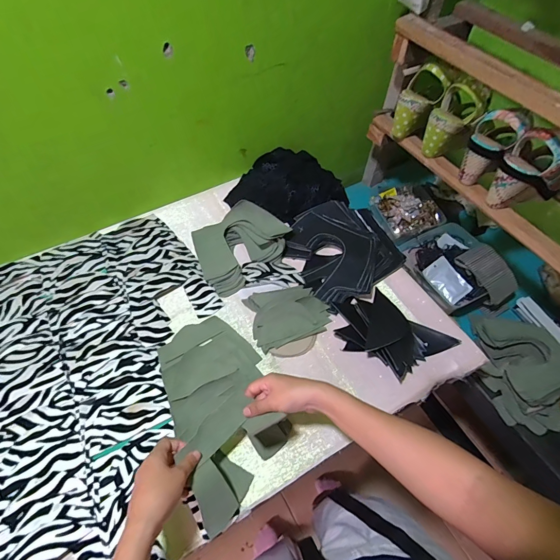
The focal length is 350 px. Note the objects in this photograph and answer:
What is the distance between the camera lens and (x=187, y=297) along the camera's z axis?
2.167 feet

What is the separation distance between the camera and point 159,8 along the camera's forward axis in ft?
1.696

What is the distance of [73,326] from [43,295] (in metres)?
0.100

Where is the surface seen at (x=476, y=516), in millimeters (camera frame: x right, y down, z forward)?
(180, 217, 318)

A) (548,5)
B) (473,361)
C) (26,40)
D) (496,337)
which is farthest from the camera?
(548,5)

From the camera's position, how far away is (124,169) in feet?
2.316

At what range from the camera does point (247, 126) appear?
74.9cm

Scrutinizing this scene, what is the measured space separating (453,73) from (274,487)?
78.9cm

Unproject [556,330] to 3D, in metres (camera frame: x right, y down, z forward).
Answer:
(0.598, 0.109, 0.751)

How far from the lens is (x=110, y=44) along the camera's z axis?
1.695 ft

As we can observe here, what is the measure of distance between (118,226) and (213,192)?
8.79 inches

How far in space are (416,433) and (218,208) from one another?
0.606 m

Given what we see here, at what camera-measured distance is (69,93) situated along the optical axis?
541mm

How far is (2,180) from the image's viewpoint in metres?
0.600

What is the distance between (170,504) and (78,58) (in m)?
0.612

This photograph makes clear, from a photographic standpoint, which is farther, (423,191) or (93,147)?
(423,191)

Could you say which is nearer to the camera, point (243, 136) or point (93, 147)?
point (93, 147)

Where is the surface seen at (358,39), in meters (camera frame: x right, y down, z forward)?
(0.167, -0.515, 0.742)

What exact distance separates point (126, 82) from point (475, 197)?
0.661 meters

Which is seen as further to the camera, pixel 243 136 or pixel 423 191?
pixel 423 191

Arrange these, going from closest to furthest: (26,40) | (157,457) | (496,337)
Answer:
(157,457) < (26,40) < (496,337)

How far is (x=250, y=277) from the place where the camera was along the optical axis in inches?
26.83

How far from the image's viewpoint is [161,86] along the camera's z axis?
1.956ft
